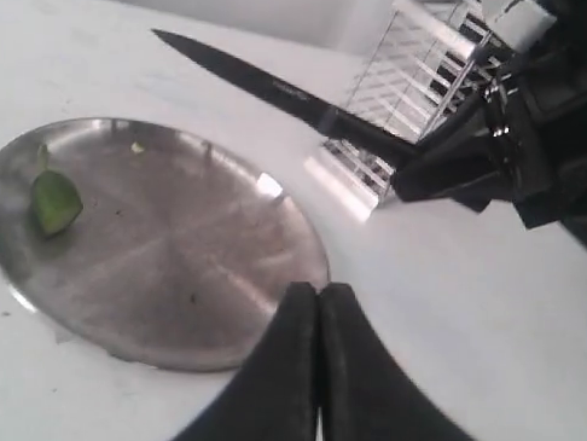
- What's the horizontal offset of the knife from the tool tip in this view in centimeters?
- Best guess: 1 cm to the right.
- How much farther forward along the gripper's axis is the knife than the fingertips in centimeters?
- 27 cm.
